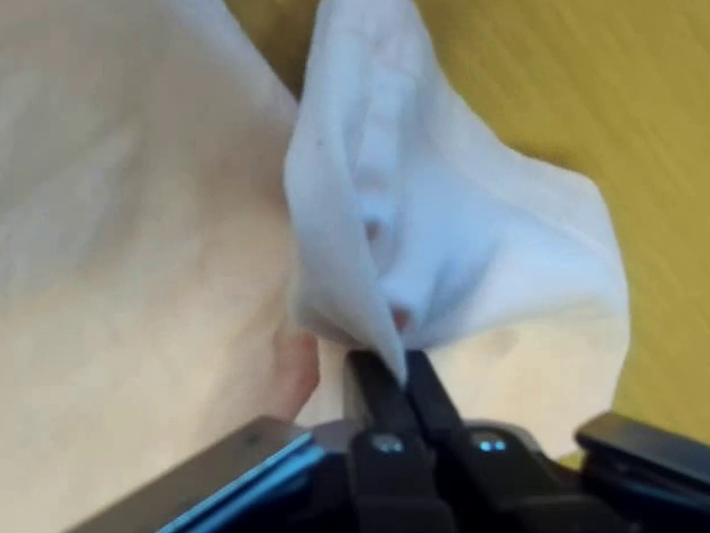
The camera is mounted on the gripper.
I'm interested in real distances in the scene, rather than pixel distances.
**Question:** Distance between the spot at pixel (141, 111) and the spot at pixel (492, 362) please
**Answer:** About 114 millimetres

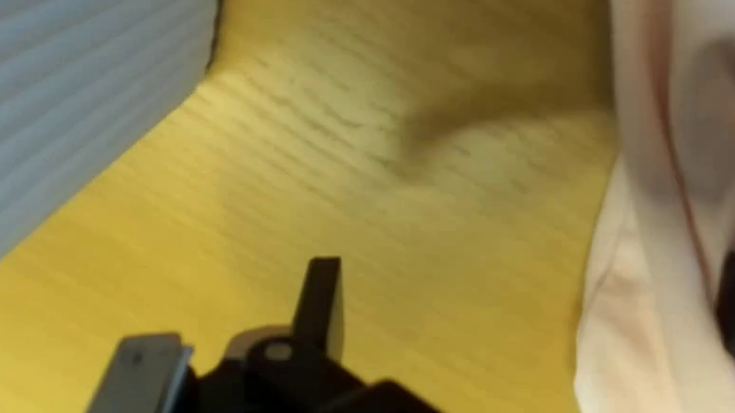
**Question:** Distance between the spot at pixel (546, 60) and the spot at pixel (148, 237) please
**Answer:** About 135 millimetres

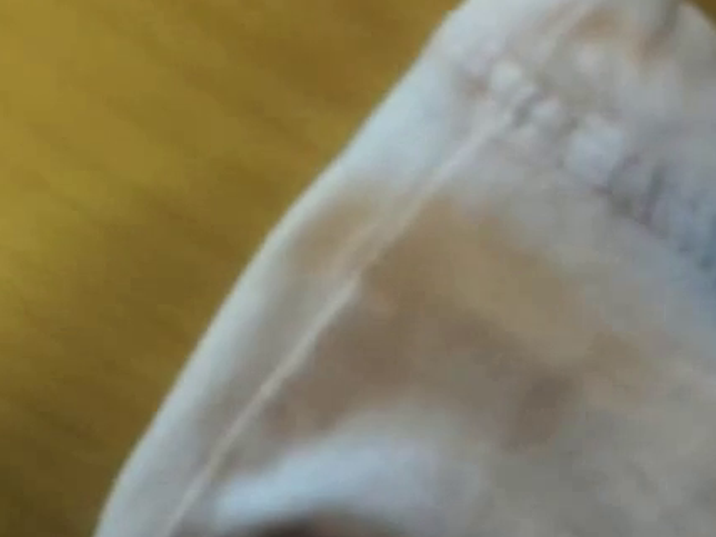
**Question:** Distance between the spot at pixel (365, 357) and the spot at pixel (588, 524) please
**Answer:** About 30 millimetres

